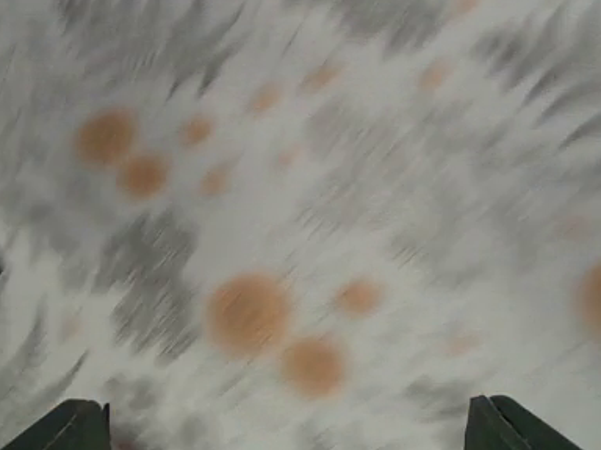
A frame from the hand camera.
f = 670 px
**Question:** i need the depth for the point at x=94, y=308
Reply in plain English.
**Answer:** Around 341 mm.

**Question:** Please estimate how far the point at x=94, y=308 lies from the point at x=554, y=422. Reply in plain English.
**Answer:** 221 mm or so.

**Question:** how far is it the point at x=223, y=107 to the point at x=138, y=358
Reply in plain English.
**Answer:** Close to 149 mm.

**Question:** Who's closer to the camera, the point at x=205, y=217 or the point at x=33, y=438? Reply in plain English.
**Answer:** The point at x=33, y=438 is nearer.

**Question:** Determine whether the point at x=138, y=358 is positioned farther from the camera than the point at x=554, y=422.
**Answer:** Yep

**Question:** At what distance from the camera does the point at x=223, y=107 appear? Reply in plain English.
**Answer:** Approximately 384 mm.

